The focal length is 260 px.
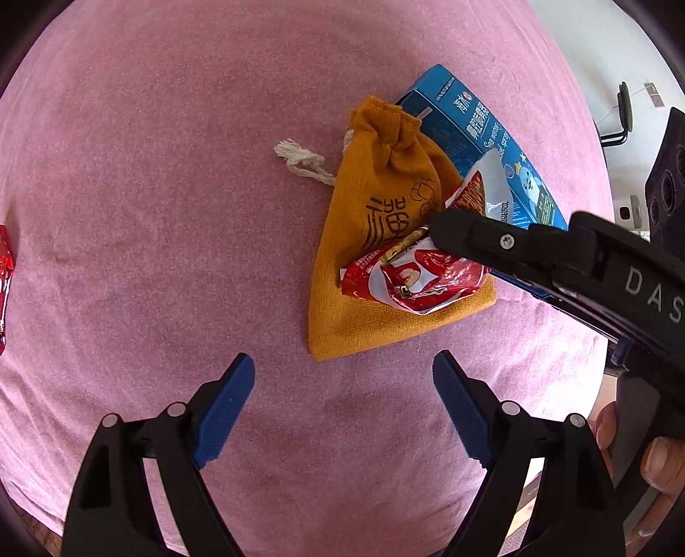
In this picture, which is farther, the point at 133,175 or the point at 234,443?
the point at 234,443

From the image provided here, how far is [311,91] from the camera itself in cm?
14.7

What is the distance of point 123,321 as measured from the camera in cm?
12.1

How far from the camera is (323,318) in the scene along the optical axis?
0.145m

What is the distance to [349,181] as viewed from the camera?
12.0cm

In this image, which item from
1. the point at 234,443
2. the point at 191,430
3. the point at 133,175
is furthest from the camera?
the point at 234,443

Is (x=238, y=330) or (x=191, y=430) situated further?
(x=238, y=330)

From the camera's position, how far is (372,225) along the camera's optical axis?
0.409 feet

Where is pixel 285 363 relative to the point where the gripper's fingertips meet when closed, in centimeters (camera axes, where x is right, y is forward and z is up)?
(-3.6, 2.6, -1.3)

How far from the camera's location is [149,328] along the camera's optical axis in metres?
0.127

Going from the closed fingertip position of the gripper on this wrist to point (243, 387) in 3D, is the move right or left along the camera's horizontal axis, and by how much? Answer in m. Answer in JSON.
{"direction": "left", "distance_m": 0.040}

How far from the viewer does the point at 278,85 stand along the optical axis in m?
0.139

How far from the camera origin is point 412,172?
4.93 inches

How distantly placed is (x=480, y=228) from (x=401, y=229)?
46 mm

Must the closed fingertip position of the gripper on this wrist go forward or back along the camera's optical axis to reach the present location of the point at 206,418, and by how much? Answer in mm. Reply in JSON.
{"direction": "back", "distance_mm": 64}

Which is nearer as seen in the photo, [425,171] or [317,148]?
[425,171]

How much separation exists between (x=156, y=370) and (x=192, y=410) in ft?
0.303

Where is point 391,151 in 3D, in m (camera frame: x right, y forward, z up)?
(0.025, 0.123, 0.072)

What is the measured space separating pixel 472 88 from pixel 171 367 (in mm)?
356

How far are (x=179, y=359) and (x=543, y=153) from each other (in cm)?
42.8

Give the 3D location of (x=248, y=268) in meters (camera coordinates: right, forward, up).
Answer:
(-0.055, 0.145, 0.011)

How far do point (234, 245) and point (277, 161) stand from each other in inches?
2.29

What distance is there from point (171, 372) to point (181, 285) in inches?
2.23

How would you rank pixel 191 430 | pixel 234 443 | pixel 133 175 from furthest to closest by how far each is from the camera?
1. pixel 234 443
2. pixel 133 175
3. pixel 191 430

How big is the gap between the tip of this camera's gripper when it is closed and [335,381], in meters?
0.046

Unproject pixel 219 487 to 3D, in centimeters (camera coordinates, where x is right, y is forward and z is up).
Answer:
(-9.8, 14.4, -15.8)

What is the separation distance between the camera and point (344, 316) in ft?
0.490
